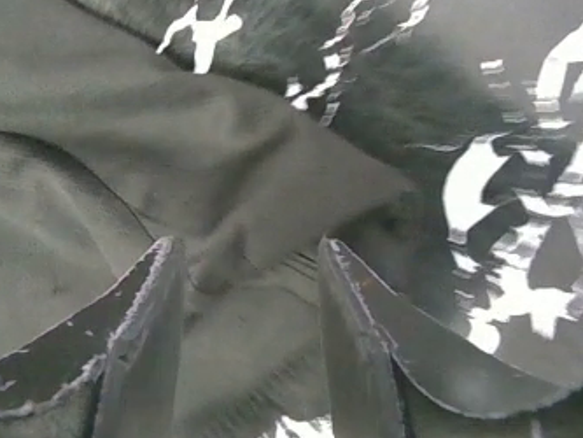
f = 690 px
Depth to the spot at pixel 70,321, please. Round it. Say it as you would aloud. four inches
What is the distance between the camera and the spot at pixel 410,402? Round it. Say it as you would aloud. three inches
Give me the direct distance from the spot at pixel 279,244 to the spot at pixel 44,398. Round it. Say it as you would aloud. five inches
